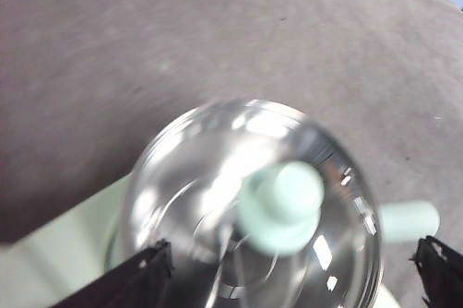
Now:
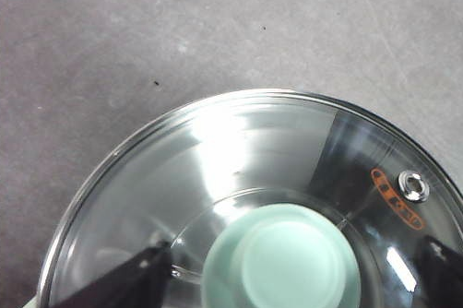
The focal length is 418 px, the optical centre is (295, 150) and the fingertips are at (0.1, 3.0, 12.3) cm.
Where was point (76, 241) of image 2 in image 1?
[156, 166]
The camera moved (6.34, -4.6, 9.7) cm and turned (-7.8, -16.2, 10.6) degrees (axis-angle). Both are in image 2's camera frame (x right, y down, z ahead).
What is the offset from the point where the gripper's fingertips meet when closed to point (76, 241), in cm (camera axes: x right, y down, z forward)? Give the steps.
Match in image 1: (156, 166)
Lens distortion: small
Without the rotation = (156, 166) rotated by (7.8, 16.2, -10.6) degrees = (278, 123)
Disparity in x = 278 - 76 = 202 px
Pixels from centre = 278 - 295 = -17 px
Depth = (focal length * move right - pixels from centre * move ahead) / disparity = (418 * 6.34 - (-17) * 9.7) / 202 = (2650.12 - (-164.9)) / 202 = 2815.02 / 202 = 13.9 cm
Right of the camera = (x - centre x) * depth / focal length = (76 - 295) * 13.9 / 418 = -7.3 cm
Down from the camera = (y - centre y) * depth / focal length = (241 - 150) * 13.9 / 418 = 3.0 cm
Offset = (right, down, depth) - fingertips = (-7.3, 3.0, 13.9) - (0.1, 3.0, 12.3) = (-7.4, 0.0, 1.6) cm
Between the fingers? no
